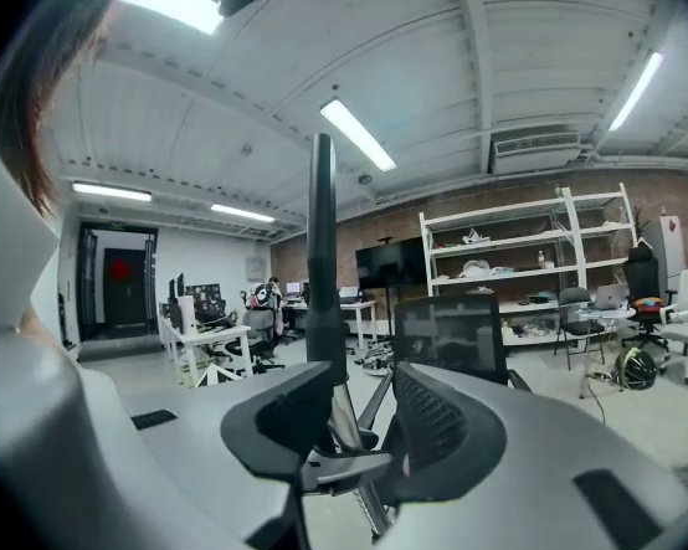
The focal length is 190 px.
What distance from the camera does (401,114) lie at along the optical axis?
174.0cm

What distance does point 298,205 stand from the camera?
4.16 metres

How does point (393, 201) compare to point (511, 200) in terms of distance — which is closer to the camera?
point (511, 200)

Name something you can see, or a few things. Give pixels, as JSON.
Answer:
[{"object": "thin dark nozzle", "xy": [322, 262]}]

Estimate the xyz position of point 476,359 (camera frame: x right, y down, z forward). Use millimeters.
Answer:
(560, 370, 654)

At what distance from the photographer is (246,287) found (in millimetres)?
5242

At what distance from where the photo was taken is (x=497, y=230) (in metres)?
2.39

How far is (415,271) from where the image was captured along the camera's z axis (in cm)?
285.5

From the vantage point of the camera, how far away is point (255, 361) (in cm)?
234.8

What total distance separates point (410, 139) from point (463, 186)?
1.34m

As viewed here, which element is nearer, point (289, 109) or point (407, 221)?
point (289, 109)

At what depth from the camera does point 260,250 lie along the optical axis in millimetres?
5696

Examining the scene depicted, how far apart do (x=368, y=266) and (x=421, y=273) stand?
0.97 meters

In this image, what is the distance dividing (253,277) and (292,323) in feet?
7.01

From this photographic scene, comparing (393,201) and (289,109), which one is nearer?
(289,109)

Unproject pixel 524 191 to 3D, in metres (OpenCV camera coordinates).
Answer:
(2.924, -1.381, 2.106)

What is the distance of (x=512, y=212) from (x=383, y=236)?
2315 millimetres

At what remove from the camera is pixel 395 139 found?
2180 millimetres
